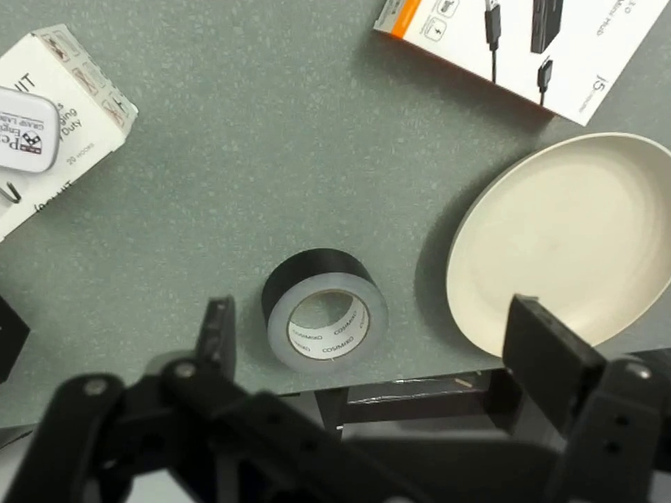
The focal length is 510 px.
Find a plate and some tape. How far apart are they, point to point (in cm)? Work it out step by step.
Plate: at (572, 238), depth ≈ 53.7 cm
Tape: at (324, 306), depth ≈ 54.3 cm
Offset across the image ≈ 26.8 cm
Depth offset = 54.3 - 53.7 = 0.6 cm
Total distance = √(offset across the image² + depth offset²) = √(26.8² + 0.6²) = 26.8 cm
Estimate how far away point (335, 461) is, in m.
0.08
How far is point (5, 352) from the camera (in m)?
0.47
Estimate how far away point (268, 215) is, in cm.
48.7
